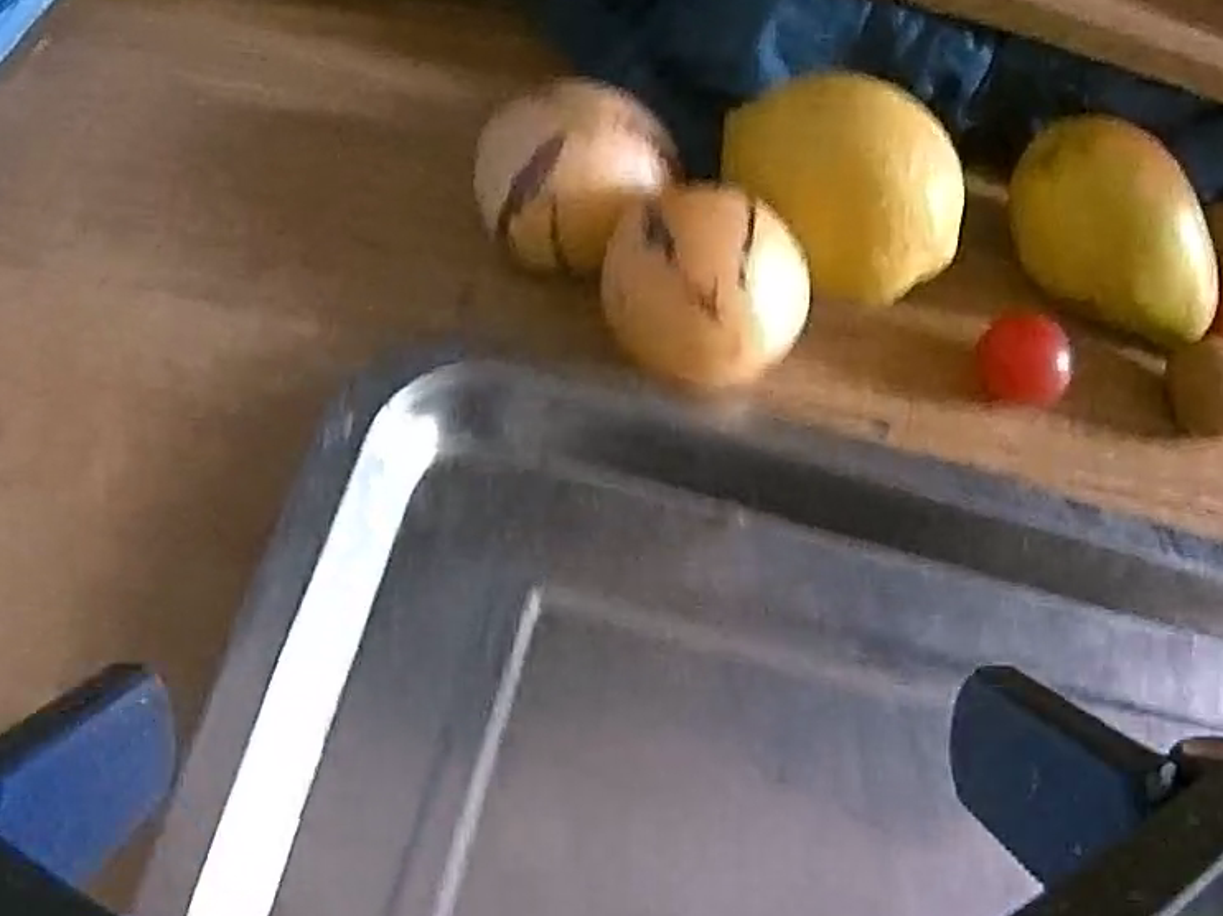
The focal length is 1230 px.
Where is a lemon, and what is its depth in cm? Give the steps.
Location: (839, 155)
Endpoints: (780, 86), (932, 275)
Size in pixels = sqrt((932 - 780)^2 + (275 - 86)^2) = 243 px
Real size: about 6.0 cm
Depth = focal length * real size / size in pixels = 1230 * 6.0 / 243 = 30.4 cm
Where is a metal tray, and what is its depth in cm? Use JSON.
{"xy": [582, 697], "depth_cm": 24.8}
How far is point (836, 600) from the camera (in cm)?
26.7
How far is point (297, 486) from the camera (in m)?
0.249
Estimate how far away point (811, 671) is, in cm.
25.7
